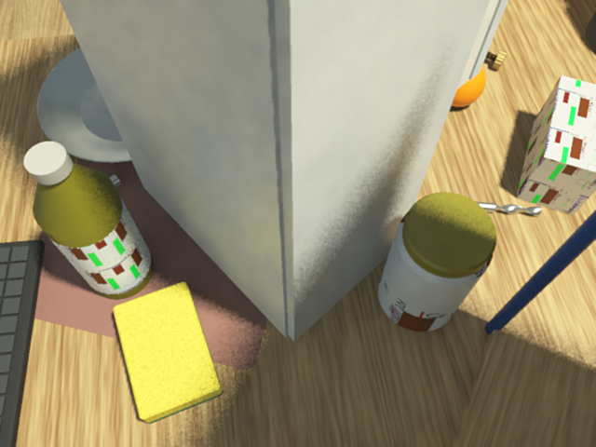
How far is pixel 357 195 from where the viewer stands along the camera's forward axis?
371 mm

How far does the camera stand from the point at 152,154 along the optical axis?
18.82 inches

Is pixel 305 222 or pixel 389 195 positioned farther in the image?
pixel 389 195

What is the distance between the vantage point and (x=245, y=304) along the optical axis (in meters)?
0.550

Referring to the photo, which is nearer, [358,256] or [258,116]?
[258,116]

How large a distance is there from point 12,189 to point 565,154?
23.55 inches

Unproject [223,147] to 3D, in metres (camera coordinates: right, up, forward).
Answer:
(-0.045, 0.045, 0.322)

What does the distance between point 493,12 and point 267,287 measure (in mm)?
276

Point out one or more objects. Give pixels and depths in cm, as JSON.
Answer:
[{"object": "sponge", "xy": [166, 353], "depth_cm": 49.7}, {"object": "box", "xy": [562, 149], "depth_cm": 54.7}]

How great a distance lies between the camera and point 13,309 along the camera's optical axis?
0.528 meters

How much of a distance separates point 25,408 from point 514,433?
44.2 cm

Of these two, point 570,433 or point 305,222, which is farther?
point 570,433

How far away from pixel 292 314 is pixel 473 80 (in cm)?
36.3

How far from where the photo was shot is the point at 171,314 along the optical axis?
515 mm

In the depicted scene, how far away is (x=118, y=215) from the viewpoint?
457mm

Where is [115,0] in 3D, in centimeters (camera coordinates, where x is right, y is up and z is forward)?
(-10.3, 12.6, 30.6)

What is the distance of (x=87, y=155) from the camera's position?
2.005 feet

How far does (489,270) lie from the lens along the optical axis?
1.866ft
